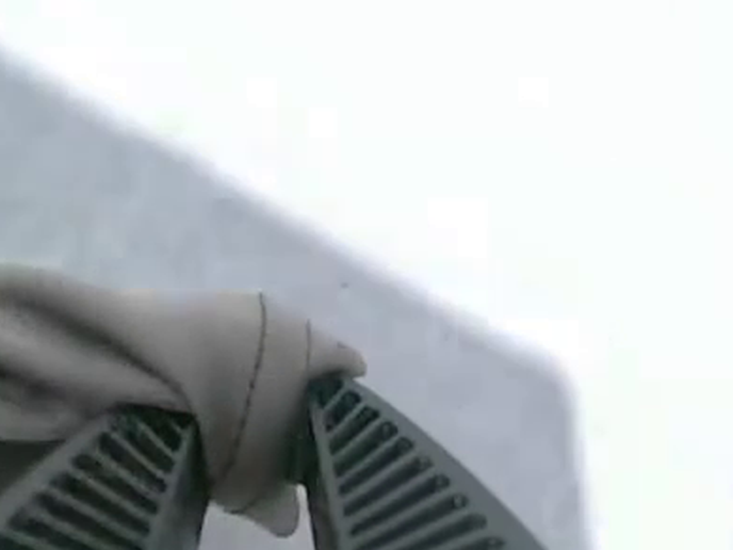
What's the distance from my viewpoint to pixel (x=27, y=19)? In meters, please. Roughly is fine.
0.54
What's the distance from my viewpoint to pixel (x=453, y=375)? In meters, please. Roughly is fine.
0.65
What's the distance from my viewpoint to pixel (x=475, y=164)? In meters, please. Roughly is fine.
0.60
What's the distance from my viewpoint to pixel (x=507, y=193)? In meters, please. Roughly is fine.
0.61
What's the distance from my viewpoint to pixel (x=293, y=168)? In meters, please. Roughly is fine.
0.61
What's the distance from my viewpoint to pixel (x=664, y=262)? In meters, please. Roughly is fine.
0.64
